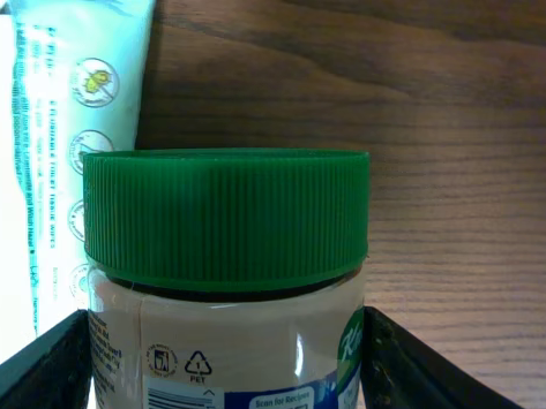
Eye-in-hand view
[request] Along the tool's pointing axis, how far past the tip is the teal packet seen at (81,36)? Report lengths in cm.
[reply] 3.5 cm.
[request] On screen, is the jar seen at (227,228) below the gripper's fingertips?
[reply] No.
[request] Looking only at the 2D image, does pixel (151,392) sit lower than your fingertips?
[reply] Yes.
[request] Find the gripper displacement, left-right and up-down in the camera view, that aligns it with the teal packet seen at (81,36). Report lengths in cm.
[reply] Left 3.7 cm and up 7.1 cm.
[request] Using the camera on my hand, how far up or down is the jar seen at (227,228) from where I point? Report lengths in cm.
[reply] Up 4.1 cm.
